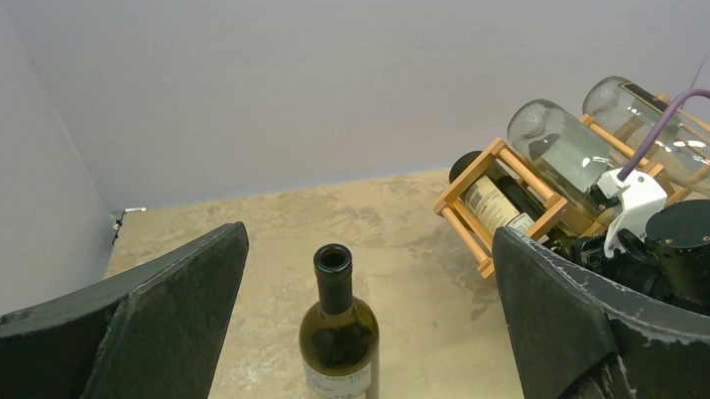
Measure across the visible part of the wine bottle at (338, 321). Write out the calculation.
Physical size: about 6.8 cm
Edge pixels: (301, 321), (377, 321)
Size in pixels = 377 - 301 = 76 px
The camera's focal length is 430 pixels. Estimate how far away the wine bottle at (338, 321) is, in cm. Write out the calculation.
Depth = focal length * physical size / size in pixels = 430 * 6.8 / 76 = 38.5 cm
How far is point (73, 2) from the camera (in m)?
0.571
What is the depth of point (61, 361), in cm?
6.4
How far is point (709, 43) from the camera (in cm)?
86.0
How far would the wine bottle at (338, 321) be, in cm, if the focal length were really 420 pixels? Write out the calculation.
Depth = focal length * physical size / size in pixels = 420 * 6.8 / 76 = 37.6 cm
